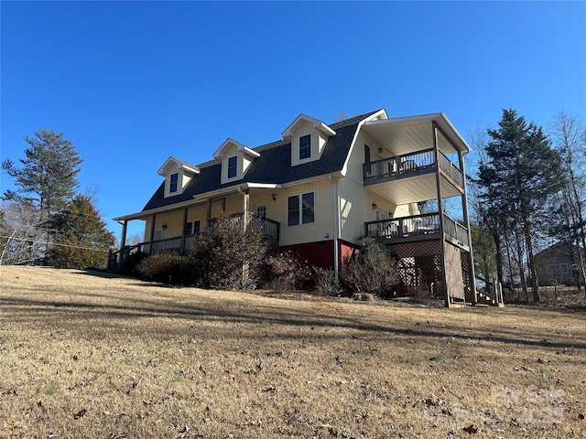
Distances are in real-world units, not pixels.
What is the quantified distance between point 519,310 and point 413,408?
13.8m

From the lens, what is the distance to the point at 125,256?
71.8ft

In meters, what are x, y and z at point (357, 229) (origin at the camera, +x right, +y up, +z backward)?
(3.02, -0.45, -18.66)

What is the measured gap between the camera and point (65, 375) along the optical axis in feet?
14.8

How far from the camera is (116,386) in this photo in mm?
4344

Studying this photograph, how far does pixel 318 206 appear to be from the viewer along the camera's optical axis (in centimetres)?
1792

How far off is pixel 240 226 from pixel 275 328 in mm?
8850

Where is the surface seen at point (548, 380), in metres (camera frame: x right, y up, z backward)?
(3.48, -2.19, -5.43)

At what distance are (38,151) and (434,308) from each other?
40.2 metres

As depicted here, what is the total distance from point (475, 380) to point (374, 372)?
51.9 inches

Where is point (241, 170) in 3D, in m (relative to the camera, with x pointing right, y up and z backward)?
(-2.75, 2.60, -21.16)

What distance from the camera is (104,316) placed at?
7.50 meters

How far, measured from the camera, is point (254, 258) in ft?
50.4

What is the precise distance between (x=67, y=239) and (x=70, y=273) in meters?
17.9

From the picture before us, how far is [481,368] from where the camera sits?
18.9ft

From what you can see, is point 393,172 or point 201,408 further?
point 393,172

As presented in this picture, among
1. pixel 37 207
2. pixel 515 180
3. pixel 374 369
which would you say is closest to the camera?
pixel 374 369

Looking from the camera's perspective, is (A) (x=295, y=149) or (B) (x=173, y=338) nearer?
(B) (x=173, y=338)

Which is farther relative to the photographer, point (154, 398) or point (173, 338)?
point (173, 338)

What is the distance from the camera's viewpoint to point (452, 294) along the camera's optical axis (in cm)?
1648

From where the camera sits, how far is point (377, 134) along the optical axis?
2012cm

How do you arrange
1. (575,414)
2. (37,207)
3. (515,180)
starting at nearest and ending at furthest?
(575,414) < (515,180) < (37,207)

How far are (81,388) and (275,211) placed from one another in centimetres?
1542
